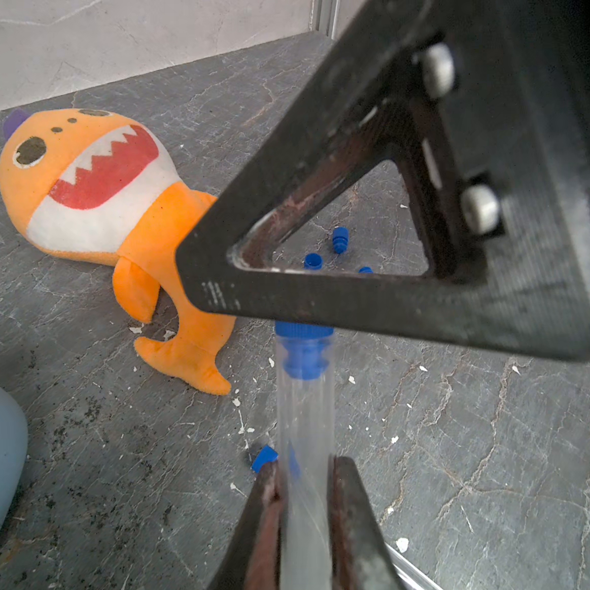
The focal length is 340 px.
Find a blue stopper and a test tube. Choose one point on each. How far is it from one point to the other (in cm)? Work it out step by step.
Blue stopper: at (344, 246), depth ≈ 32.1 cm
Test tube: at (303, 343), depth ≈ 8.3 cm
Difference across the image ≈ 6.2 cm
Depth difference = 32.1 - 8.3 = 23.8 cm
Distance = √(difference across the image² + depth difference²) = √(6.2² + 23.8²) = 24.6 cm
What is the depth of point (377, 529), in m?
0.069
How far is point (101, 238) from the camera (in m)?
0.235
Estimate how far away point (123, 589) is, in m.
0.179
